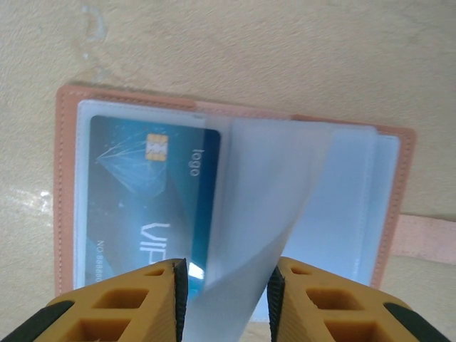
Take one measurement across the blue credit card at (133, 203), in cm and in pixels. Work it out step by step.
Actual size ≈ 5.6 cm
Endpoints: (87, 199), (211, 212)
Size in the image = sqrt((211 - 87)^2 + (212 - 199)^2) = 125 px
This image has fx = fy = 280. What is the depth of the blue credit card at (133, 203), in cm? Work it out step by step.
Distance from the camera = focal length * actual size / size in the image = 280 * 5.6 / 125 = 12.5 cm
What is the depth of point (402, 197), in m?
0.136
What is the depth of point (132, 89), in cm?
12.3
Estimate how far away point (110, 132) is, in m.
0.119
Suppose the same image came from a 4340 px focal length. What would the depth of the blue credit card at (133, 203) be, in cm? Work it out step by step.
Distance from the camera = focal length * actual size / size in the image = 4340 * 5.6 / 125 = 194.4 cm
